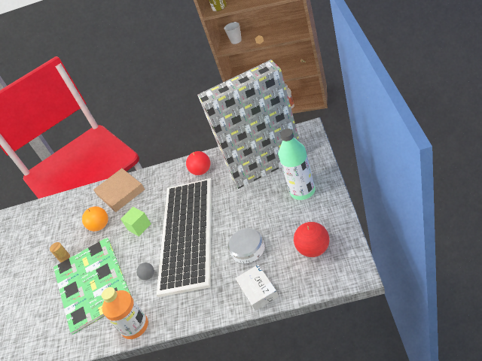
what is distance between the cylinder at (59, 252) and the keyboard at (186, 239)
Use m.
0.35 m

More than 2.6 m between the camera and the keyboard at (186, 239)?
nope

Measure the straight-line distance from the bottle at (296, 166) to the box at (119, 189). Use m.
0.56 m

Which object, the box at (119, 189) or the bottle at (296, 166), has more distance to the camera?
the box

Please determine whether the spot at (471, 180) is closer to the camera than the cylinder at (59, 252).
nope

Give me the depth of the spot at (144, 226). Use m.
1.41 m

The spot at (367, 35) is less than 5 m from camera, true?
yep

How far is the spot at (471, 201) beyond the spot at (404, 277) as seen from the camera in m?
0.81 m

